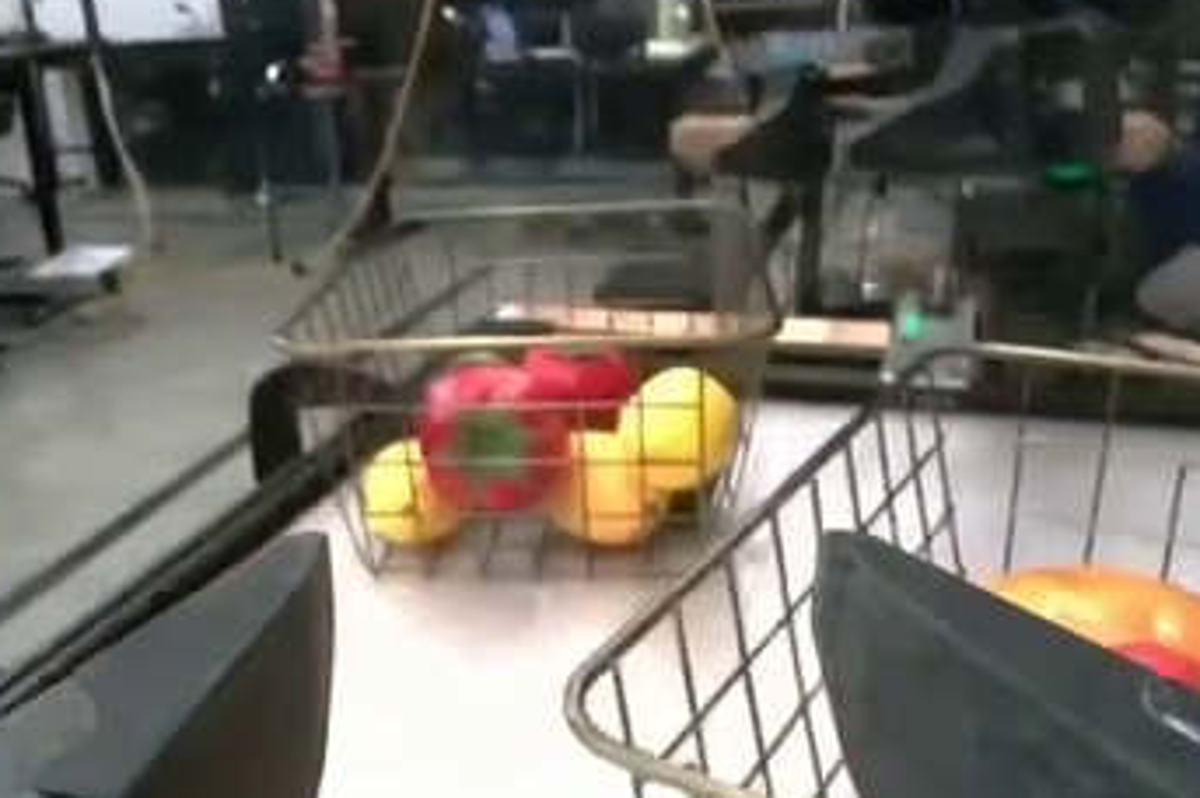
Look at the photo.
(1) Which way sideways should the yellow lemon @ column 414, row 519 move so that it sits halfway across the photo horizontally?
Solution: right
(2) Is the red pepper @ column 495, row 432 slimmer than 3 cm? (yes/no)
Solution: no
(3) where is the red pepper @ column 495, row 432 relative to the yellow lemon @ column 414, row 519 in camera left/right, up/down, forward/back terms? I need it in cm.
Solution: right 3.7, up 4.2, back 3.5
